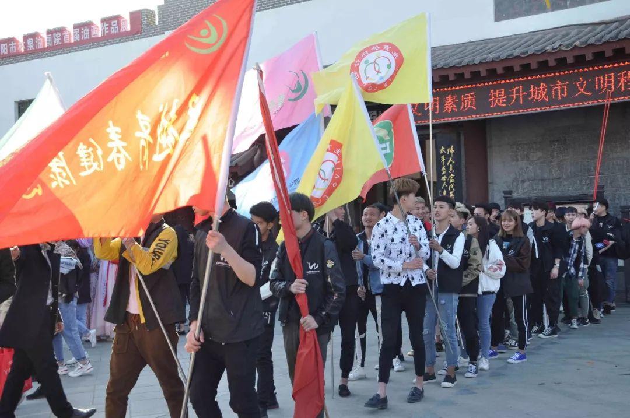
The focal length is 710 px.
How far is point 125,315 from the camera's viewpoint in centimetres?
514

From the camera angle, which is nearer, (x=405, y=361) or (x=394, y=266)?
(x=394, y=266)

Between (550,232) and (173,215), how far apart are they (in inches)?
214

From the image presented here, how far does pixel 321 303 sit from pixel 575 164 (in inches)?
425

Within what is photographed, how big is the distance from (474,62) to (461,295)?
7.41m

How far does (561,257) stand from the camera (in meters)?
10.4

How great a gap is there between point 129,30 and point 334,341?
1494 cm

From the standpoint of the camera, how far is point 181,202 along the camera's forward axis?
4113 millimetres

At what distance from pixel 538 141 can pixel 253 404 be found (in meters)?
12.0

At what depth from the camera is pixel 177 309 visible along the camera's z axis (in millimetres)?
5133

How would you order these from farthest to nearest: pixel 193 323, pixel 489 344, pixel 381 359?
pixel 489 344
pixel 381 359
pixel 193 323

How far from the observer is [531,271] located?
32.4 ft

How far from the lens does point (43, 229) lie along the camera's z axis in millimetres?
3686

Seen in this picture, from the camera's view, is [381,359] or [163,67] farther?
[381,359]

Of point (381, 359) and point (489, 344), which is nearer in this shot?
point (381, 359)

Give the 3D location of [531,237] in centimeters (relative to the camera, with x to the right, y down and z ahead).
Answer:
(288, 38, 946)

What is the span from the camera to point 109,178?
395 cm

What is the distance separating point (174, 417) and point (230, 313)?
114 centimetres

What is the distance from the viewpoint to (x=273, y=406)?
21.9 ft

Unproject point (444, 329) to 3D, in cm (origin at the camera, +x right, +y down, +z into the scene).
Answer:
(133, 124, 730)

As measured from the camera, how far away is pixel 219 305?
180 inches

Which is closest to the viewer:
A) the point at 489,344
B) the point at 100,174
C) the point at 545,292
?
the point at 100,174

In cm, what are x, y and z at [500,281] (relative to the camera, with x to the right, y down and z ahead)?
(227, 89, 872)
